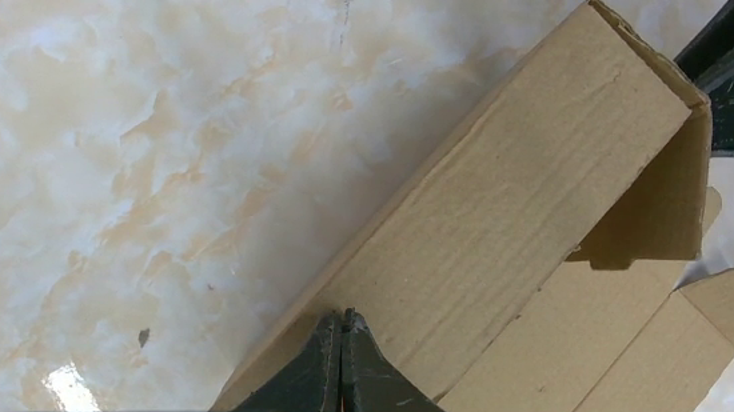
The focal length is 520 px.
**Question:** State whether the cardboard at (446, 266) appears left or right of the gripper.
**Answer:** right

